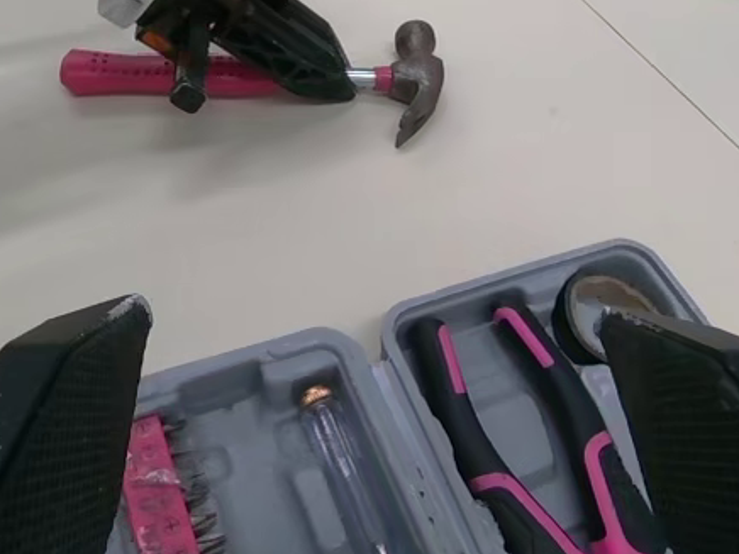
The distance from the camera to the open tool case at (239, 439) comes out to 21.5 cm.
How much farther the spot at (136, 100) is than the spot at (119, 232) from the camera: 4.0 cm.
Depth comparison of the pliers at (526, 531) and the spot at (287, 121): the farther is the spot at (287, 121).
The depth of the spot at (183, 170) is 28.0 cm.
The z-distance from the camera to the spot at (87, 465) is 7.4 cm.
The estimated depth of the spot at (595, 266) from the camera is 26.6 cm.
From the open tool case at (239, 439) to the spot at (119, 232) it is 10.2 cm.
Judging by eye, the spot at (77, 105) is 29.5 cm from the camera.
